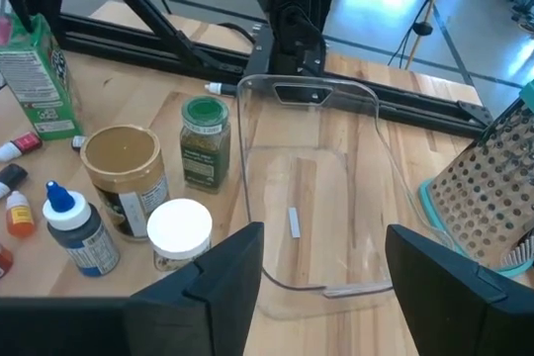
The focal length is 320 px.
> Were the wrist camera rolled upside down about its lens axis, would the green packet at (30, 59) show up to the right or left of the white lid at (179, 222)?
right
> Leave the rightmost of the two items and take the other. Which one gets taken, the green packet at (30, 59) or the white lid at (179, 222)?
the green packet
> If a horizontal line swept down the image from its top edge, which would it touch first, the green packet at (30, 59) or the teal-handled metal grater at (526, 181)?
the green packet
> Which has less clearance from the photo's bottom edge, the green packet at (30, 59) or the white lid at (179, 222)?
the white lid
> From the camera's perspective, if the gripper moves sideways to knock the teal-handled metal grater at (526, 181) aside, is the gripper side farthest from the teal-handled metal grater at (526, 181) its left or right?
left
> Were the teal-handled metal grater at (526, 181) dragged directly toward the gripper, would it drift right or left in this view?
left
